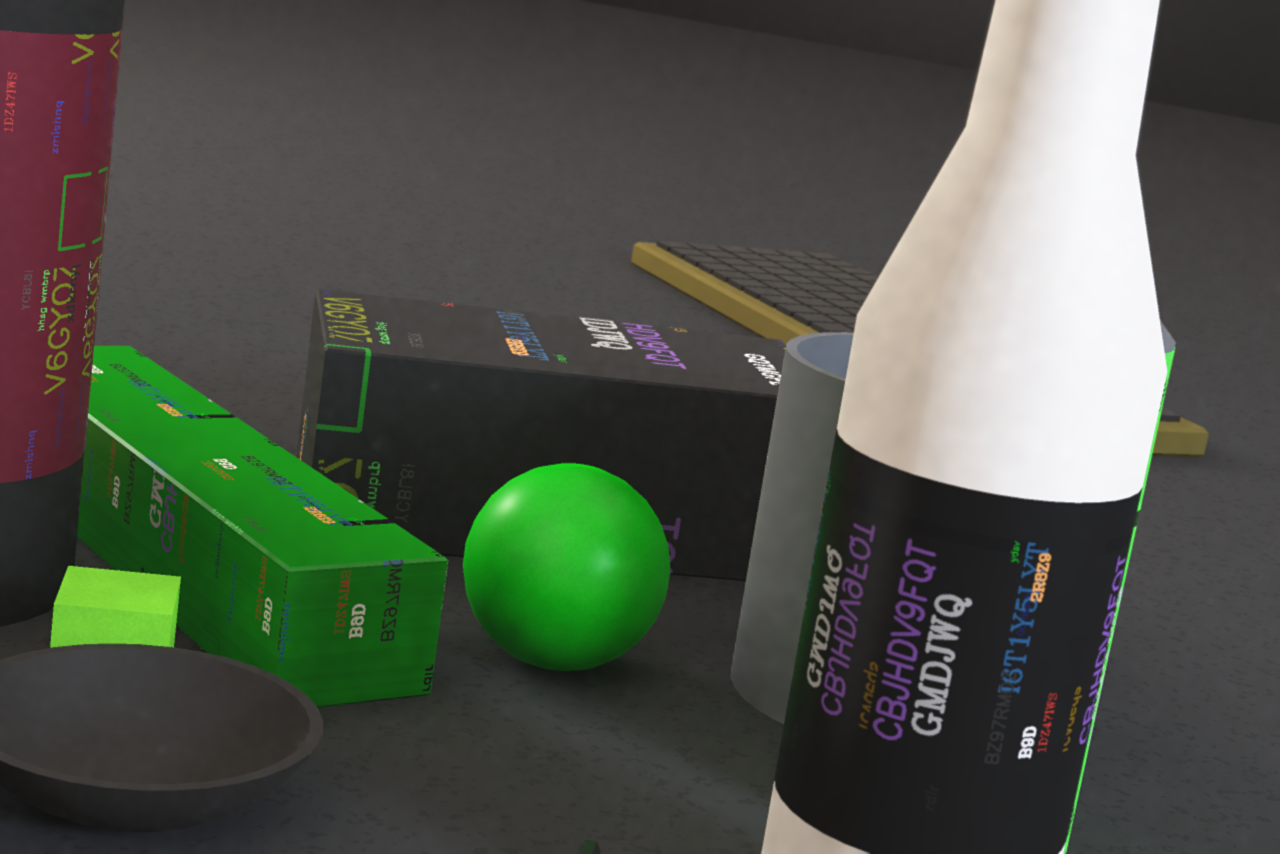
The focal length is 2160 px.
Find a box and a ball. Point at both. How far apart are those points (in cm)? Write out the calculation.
Box: at (254, 541), depth ≈ 54.4 cm
Ball: at (566, 567), depth ≈ 56.5 cm
Offset in the image plane ≈ 7.8 cm
Depth offset = 56.5 − 54.4 = 2.1 cm
Distance = √(offset in the image plane² + depth offset²) = √(7.8² + 2.1²) = 8.1 cm
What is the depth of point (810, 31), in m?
3.409
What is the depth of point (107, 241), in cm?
107.1
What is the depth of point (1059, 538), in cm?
39.8
